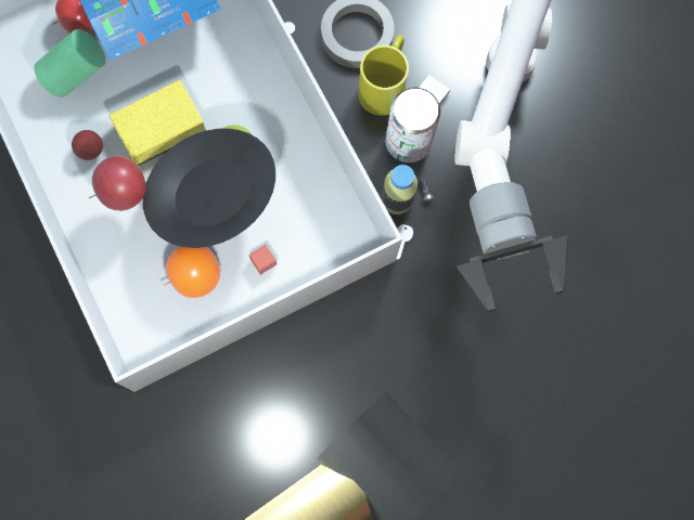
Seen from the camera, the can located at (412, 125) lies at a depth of 1.24 m.
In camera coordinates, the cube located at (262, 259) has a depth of 1.29 m.
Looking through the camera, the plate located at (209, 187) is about 1.27 m away.
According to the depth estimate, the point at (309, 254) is 1.32 m from the camera.
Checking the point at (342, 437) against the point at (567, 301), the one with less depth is the point at (342, 437).
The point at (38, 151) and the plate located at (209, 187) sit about 0.28 m from each other.
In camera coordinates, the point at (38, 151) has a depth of 1.35 m.
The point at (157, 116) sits 1.32 m from the camera.
